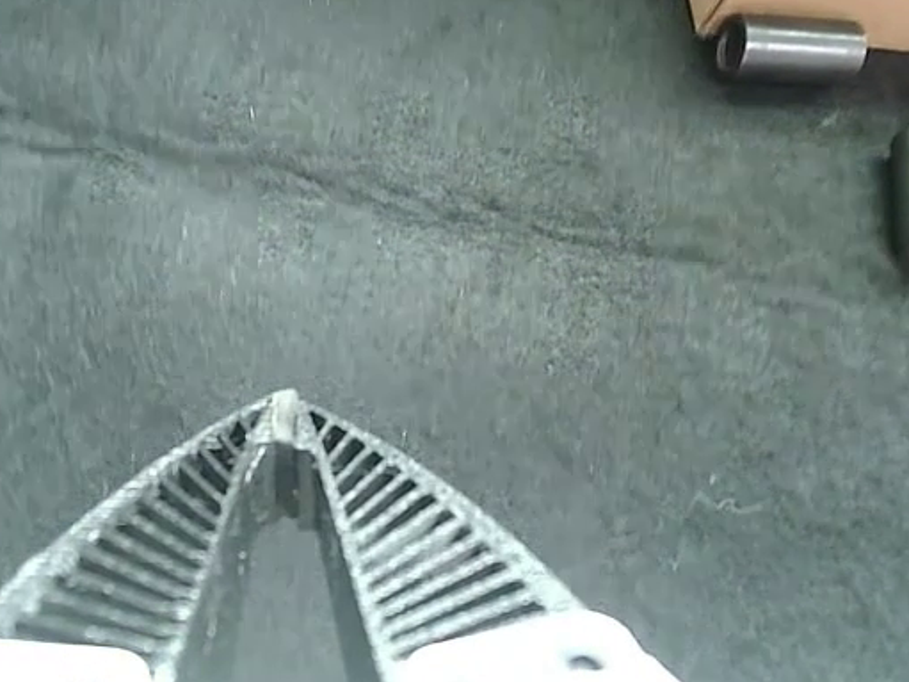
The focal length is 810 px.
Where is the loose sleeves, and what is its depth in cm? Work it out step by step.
Pixel: (794, 47)
Endpoints: (789, 82), (793, 19)
Apparent size = √((793 − 789)² + (82 − 19)²) = 63 px
Actual size ≈ 1.6 cm
Depth = focal length × actual size / apparent size = 810 × 1.6 / 63 = 20.6 cm
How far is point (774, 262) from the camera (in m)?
0.199
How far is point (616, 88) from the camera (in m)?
0.217
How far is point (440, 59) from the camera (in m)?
0.215
